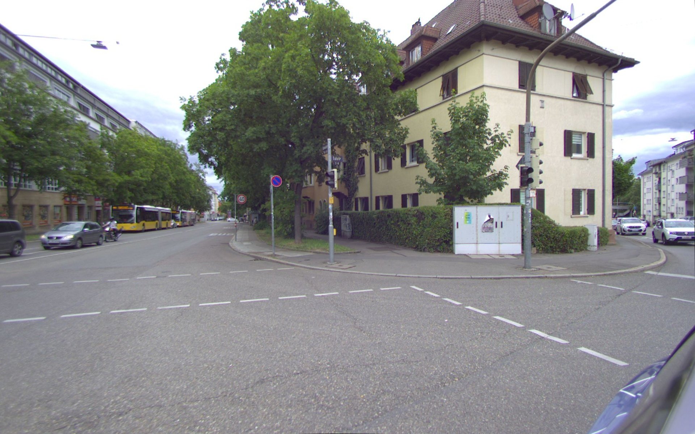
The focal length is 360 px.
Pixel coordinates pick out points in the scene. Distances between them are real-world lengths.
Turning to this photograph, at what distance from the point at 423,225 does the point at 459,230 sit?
1331mm

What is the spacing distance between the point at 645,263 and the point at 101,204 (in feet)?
210

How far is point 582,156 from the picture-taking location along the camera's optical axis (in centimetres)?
1853

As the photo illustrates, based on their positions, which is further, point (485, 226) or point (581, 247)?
point (581, 247)

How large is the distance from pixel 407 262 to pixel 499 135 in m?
6.33

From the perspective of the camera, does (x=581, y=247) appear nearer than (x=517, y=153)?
Yes

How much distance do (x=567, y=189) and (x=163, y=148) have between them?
6395cm

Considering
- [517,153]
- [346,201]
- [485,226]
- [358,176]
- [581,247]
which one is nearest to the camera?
[485,226]

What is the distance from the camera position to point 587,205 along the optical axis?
1899 cm

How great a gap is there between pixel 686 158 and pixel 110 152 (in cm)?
8867

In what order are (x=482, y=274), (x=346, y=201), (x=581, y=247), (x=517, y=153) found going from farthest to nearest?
(x=346, y=201), (x=517, y=153), (x=581, y=247), (x=482, y=274)

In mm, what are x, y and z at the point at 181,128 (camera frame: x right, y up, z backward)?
(-6891, 3443, -15336)

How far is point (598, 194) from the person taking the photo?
19.0 metres

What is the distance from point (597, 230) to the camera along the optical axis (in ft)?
47.1

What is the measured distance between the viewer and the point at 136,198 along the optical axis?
171 ft

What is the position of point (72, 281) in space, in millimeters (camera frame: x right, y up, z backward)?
(-6952, -1701, -9257)

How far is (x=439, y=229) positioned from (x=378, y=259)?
2.76 metres

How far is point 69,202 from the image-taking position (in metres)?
44.9

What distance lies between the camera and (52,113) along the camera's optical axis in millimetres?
26406

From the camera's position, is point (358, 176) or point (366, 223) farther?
point (358, 176)

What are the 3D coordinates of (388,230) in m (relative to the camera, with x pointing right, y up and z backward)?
(2.18, -0.82, -17.16)

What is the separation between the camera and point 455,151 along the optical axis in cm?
1301

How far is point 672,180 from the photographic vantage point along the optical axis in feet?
232
